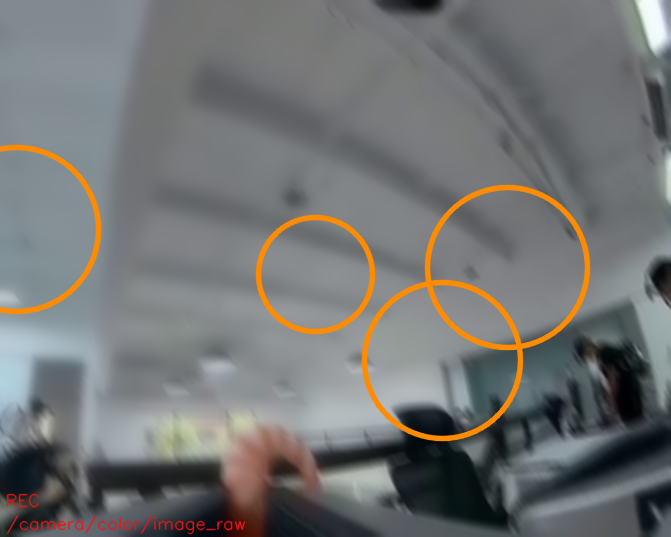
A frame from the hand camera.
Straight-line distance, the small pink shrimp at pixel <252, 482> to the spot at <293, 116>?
About 10.0 ft
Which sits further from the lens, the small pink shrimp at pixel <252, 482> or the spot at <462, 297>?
The spot at <462, 297>
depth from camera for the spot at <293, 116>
About 9.1 ft
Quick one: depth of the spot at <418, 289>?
About 21.5 ft
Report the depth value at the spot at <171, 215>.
About 11.2 ft
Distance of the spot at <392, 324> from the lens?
About 22.8 ft
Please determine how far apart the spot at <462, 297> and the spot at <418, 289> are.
About 2.9 ft
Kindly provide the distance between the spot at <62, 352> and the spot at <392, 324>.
About 21.4 ft
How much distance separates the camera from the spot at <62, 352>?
About 11.8 ft
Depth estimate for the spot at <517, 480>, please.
About 4.9 ft
